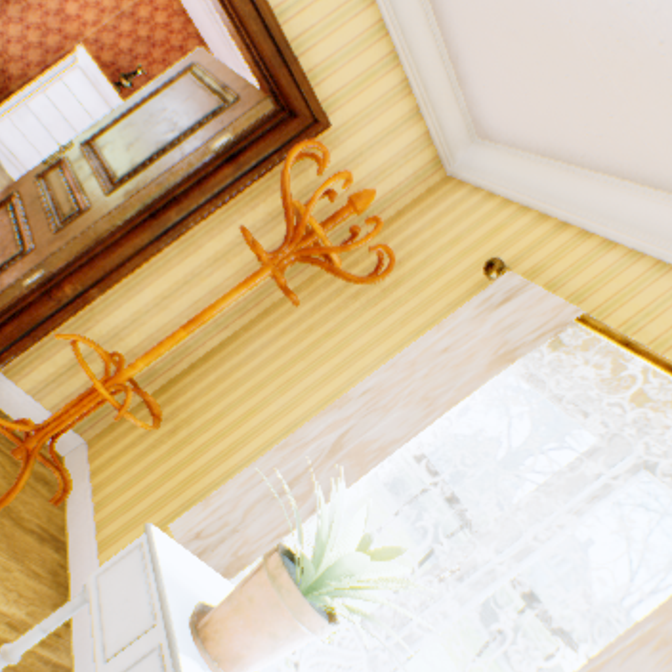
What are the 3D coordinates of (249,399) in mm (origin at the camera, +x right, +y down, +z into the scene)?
(-455, 362, 3284)

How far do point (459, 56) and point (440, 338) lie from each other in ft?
5.78

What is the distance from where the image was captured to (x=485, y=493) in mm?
72866

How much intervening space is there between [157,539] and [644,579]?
242ft

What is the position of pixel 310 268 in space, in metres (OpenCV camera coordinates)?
(-0.15, -0.39, 3.95)

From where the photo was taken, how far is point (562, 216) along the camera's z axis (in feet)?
9.98

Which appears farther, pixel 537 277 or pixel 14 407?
pixel 14 407

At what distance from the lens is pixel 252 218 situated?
3.71 meters

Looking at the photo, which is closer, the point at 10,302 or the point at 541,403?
the point at 10,302

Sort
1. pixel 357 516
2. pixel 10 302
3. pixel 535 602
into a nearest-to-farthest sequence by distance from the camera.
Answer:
1. pixel 357 516
2. pixel 535 602
3. pixel 10 302

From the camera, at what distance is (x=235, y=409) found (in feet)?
10.8

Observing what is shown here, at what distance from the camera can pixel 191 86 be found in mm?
4147

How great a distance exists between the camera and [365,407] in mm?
2557

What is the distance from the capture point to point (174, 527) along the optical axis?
8.65ft

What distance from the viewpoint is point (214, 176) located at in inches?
139

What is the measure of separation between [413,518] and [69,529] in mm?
75344

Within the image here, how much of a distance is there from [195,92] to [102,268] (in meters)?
1.30

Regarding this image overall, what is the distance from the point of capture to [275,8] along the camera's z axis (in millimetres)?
3370

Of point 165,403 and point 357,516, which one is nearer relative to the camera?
point 357,516

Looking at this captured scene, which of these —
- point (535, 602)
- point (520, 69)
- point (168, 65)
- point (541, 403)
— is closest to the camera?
point (535, 602)

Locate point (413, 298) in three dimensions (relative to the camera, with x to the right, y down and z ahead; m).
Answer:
(0.41, -0.17, 3.21)

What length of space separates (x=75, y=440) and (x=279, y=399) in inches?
59.3

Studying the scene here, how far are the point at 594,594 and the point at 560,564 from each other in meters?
4.98
